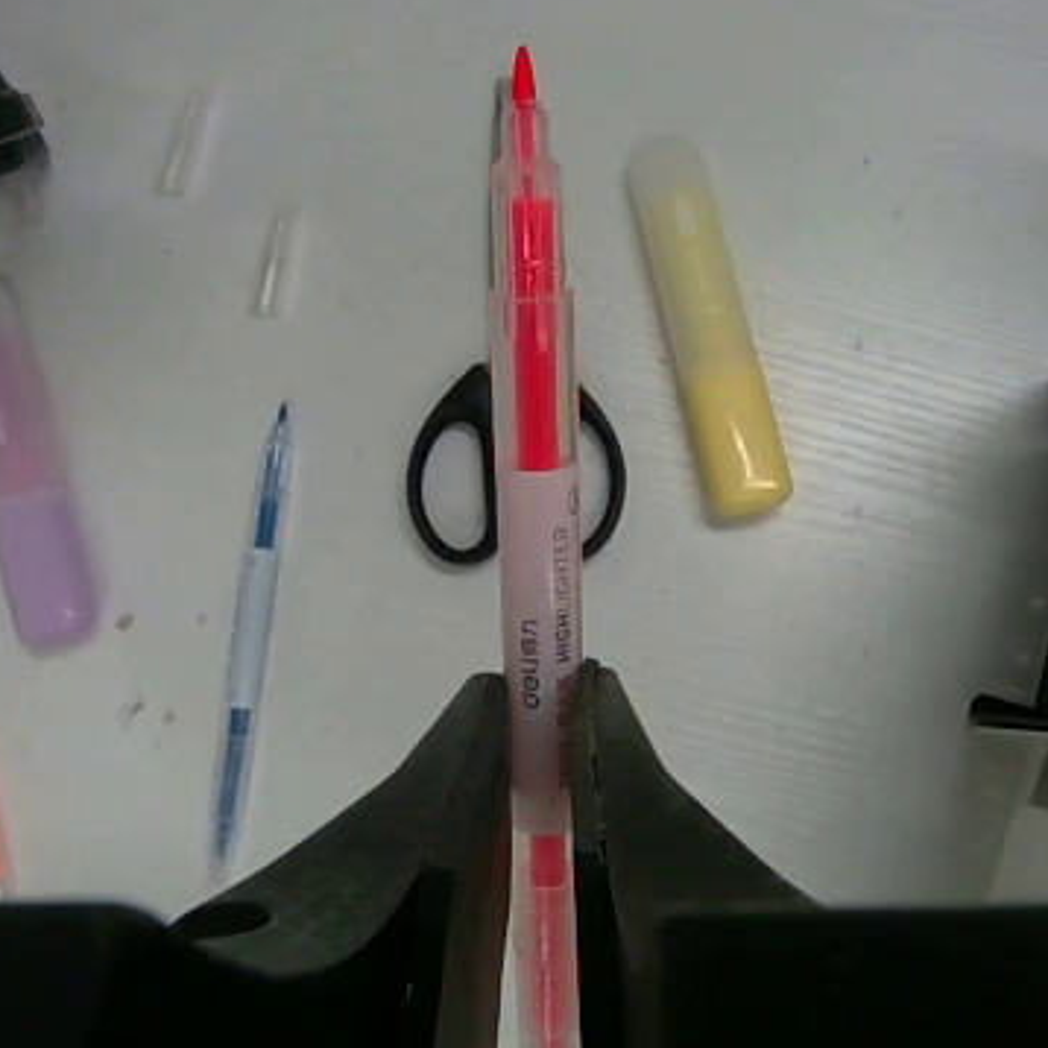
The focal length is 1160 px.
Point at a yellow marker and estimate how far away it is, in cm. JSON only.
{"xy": [706, 332], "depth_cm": 34.2}
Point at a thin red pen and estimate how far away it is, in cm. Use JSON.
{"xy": [528, 393], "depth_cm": 12.8}
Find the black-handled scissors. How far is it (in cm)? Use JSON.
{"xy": [437, 466], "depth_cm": 35.5}
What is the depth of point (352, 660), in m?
0.350
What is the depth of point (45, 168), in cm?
37.4
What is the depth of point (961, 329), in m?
0.353
